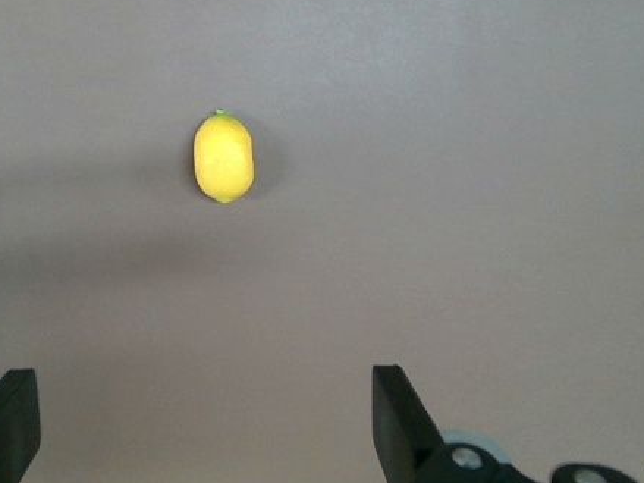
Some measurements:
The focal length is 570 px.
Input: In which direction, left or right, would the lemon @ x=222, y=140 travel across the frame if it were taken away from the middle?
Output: Left
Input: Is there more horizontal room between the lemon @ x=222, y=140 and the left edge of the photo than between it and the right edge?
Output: No
